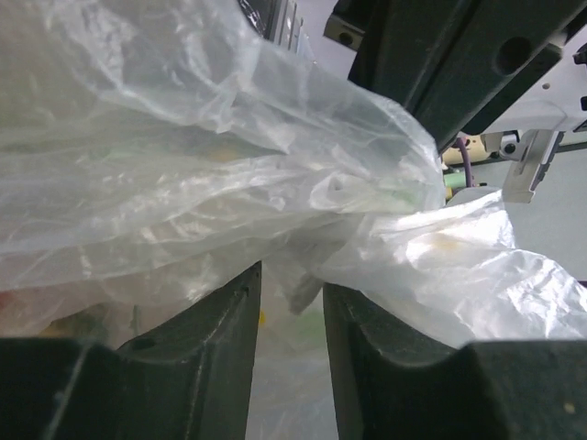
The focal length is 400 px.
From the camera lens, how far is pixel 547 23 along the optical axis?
97 mm

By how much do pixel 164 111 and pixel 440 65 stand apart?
0.261 ft

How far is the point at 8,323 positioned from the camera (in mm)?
98

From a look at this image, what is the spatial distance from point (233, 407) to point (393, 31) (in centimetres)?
10.2

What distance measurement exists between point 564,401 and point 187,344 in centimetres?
6.0

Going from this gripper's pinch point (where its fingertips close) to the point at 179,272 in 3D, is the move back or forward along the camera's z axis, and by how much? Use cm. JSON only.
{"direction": "back", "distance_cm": 6.1}

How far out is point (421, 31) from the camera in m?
0.105

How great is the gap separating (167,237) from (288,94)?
0.036 meters

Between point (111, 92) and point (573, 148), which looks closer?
point (111, 92)

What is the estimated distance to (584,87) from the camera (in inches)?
14.85

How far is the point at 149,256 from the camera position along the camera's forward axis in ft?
0.244

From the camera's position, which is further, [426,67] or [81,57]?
[426,67]

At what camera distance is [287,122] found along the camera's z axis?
7.8cm

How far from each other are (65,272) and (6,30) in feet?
0.130

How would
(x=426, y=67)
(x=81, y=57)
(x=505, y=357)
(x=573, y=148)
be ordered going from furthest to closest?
(x=573, y=148) → (x=426, y=67) → (x=81, y=57) → (x=505, y=357)

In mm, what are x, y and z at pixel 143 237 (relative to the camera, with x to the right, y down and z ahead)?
(-28, 3, 73)

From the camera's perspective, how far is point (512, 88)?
0.142m

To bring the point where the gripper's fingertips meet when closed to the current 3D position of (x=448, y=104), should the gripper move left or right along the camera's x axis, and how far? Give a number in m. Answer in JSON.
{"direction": "right", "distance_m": 0.046}

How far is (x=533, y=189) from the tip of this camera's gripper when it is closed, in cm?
74.9

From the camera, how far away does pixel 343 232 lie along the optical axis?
86 mm

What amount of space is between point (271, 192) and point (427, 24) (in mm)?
65

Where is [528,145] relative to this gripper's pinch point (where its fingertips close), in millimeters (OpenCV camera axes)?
(490, -174, 666)

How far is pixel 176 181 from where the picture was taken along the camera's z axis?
73 millimetres

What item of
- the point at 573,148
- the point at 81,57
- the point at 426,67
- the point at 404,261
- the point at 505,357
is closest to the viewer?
the point at 505,357

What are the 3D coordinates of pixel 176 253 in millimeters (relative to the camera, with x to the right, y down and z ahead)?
(-23, 6, 76)

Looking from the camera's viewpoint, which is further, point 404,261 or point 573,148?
point 573,148

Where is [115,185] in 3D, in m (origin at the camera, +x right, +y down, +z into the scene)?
(-0.032, -0.006, 0.070)
